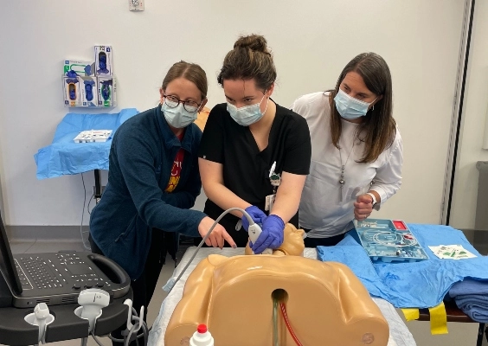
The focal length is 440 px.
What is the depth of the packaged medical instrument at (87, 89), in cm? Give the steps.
Edge pixels: (86, 76), (89, 107)
True size: about 21.3 cm
Size in pixels = sqrt((89 - 86)^2 + (107 - 76)^2) = 31 px
Depth = focal length * true size / size in pixels = 440 * 21.3 / 31 = 302.3 cm
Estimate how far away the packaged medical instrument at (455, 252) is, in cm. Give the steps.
Edge pixels: (428, 246), (476, 256)
True size: about 16.6 cm
Size in pixels = sqrt((476 - 428)^2 + (256 - 246)^2) = 49 px
Depth = focal length * true size / size in pixels = 440 * 16.6 / 49 = 149.1 cm
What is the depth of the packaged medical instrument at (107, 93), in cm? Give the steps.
Edge pixels: (106, 76), (107, 107)
True size: about 21.4 cm
Size in pixels = sqrt((107 - 106)^2 + (107 - 76)^2) = 31 px
Depth = focal length * true size / size in pixels = 440 * 21.4 / 31 = 303.7 cm
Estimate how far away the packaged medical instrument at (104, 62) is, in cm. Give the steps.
Edge pixels: (103, 45), (103, 75)
True size: about 20.5 cm
Size in pixels = 75 - 45 = 30 px
Depth = focal length * true size / size in pixels = 440 * 20.5 / 30 = 300.7 cm
